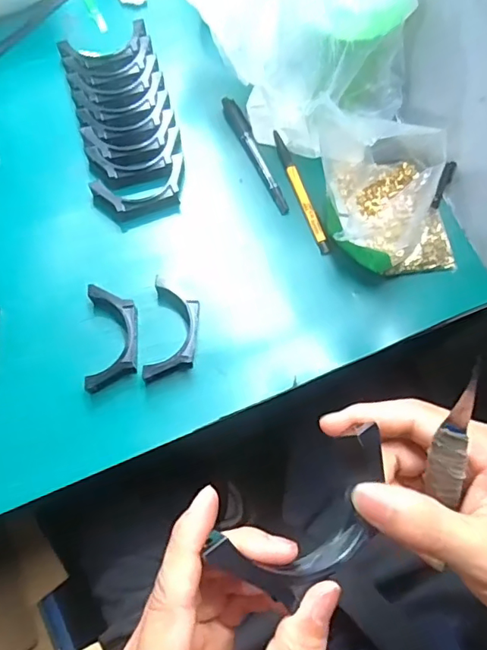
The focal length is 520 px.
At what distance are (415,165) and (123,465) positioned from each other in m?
0.707

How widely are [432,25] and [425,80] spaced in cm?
4.4

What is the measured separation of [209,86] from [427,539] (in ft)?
1.574

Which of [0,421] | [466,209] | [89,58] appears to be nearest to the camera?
[0,421]

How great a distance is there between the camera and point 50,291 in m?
0.473

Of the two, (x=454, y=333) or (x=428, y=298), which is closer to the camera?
(x=428, y=298)

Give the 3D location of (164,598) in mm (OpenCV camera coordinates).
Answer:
(-30, 103, 193)

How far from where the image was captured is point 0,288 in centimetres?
46.9

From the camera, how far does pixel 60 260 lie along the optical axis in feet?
1.590

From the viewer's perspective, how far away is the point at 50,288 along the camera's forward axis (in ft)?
1.555

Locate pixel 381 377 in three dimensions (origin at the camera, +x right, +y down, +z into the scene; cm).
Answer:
(26.5, 10.2, 99.4)

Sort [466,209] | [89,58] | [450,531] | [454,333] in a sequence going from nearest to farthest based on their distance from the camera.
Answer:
[450,531] < [466,209] < [89,58] < [454,333]

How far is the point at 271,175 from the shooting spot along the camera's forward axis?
0.507 metres

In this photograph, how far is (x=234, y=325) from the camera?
1.555 feet

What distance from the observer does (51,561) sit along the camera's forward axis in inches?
27.86

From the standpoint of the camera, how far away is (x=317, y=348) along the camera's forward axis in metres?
0.466

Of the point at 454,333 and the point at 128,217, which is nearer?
the point at 128,217

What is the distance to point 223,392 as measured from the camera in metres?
0.454

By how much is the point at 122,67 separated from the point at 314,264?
11.03 inches

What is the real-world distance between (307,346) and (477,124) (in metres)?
0.235

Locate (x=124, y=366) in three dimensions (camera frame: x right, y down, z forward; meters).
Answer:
(-0.099, 0.035, 0.433)

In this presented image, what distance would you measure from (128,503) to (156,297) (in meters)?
0.575

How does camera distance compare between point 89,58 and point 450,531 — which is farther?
point 89,58
